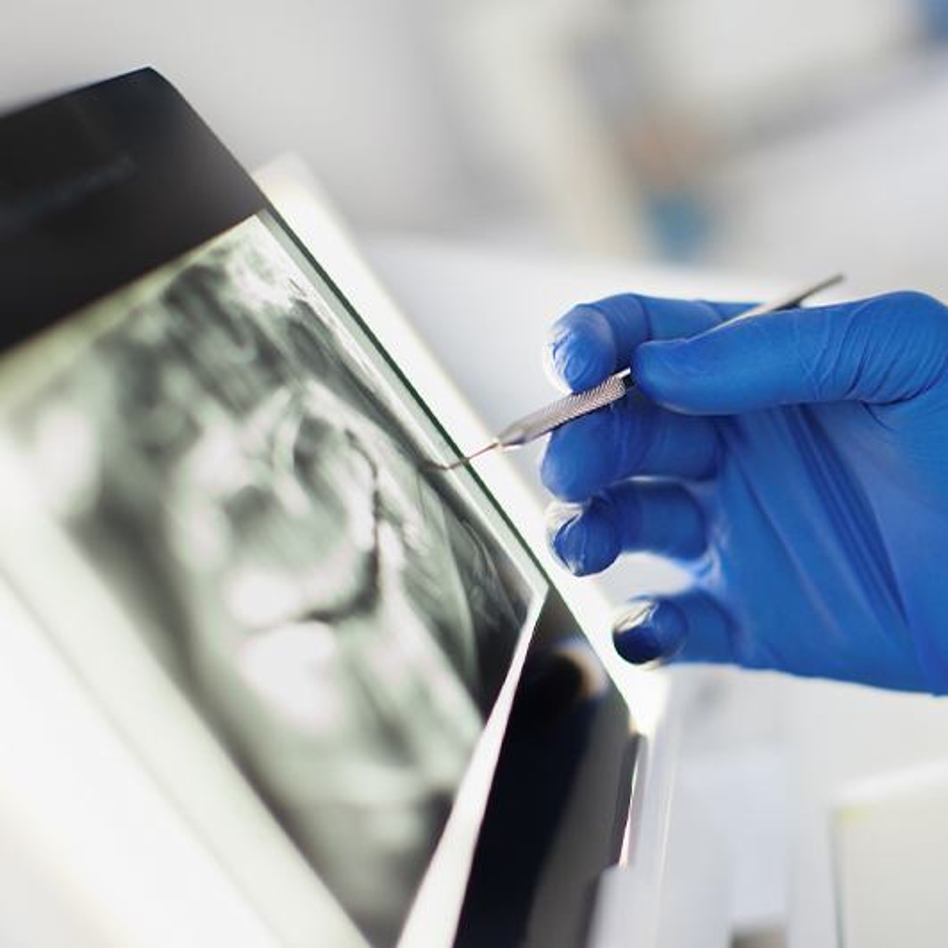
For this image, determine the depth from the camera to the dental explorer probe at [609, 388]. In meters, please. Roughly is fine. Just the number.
0.47
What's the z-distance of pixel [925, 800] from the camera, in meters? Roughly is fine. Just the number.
0.57
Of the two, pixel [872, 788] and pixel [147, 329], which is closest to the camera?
pixel [147, 329]
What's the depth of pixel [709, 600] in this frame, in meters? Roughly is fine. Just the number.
0.56
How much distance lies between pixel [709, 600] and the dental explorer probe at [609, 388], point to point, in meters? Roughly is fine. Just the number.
0.12
